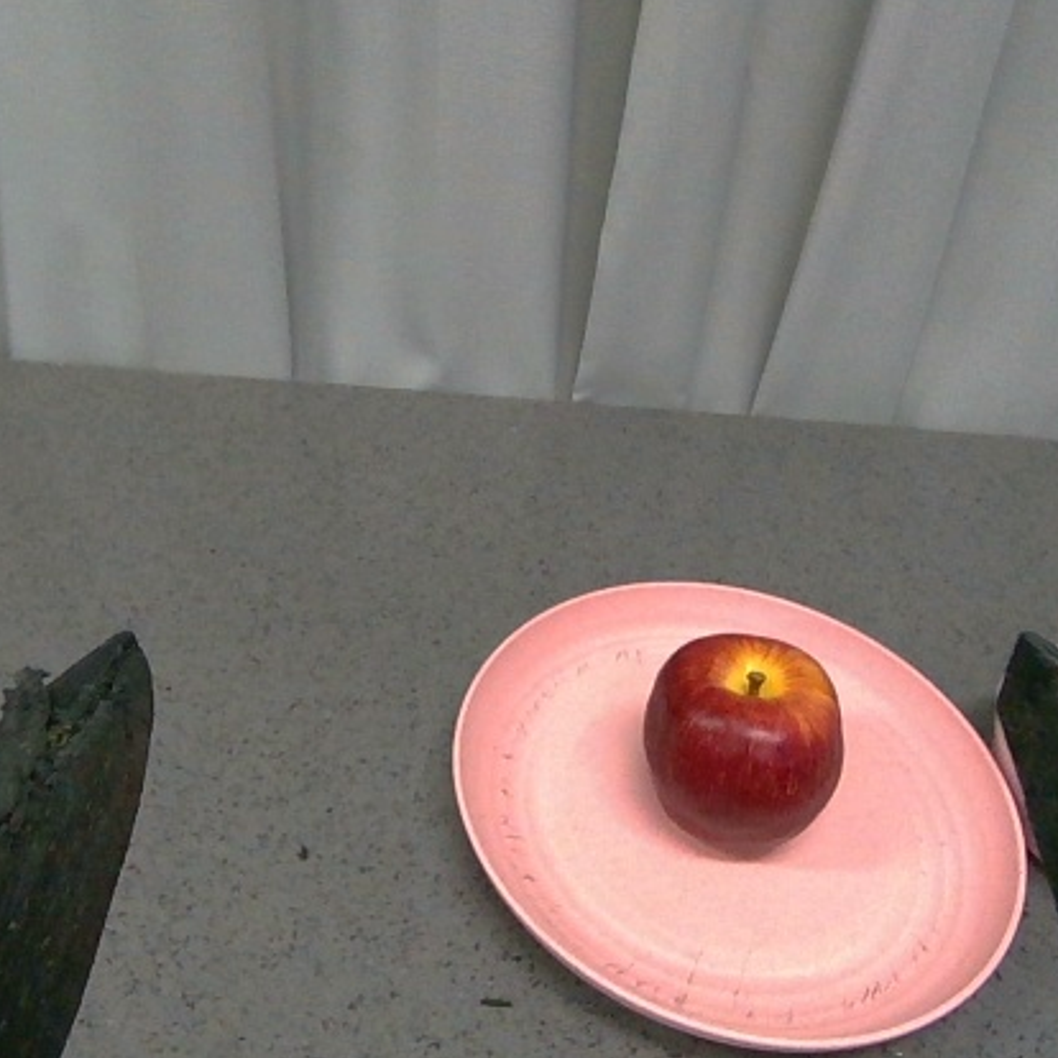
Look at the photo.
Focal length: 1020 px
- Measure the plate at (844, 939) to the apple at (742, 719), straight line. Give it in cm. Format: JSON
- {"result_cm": 9.3}
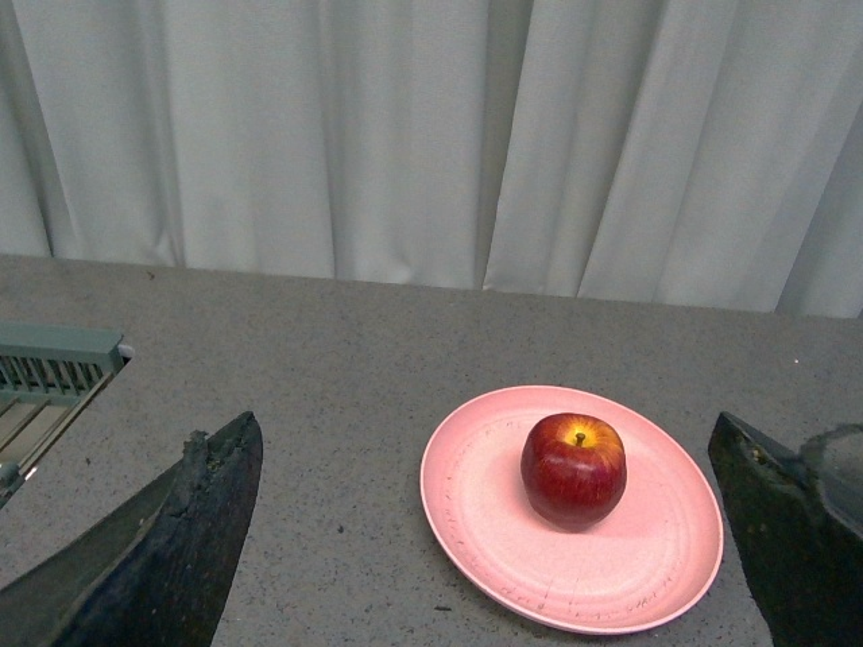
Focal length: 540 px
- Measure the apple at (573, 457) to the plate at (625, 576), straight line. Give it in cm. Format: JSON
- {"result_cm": 9.3}
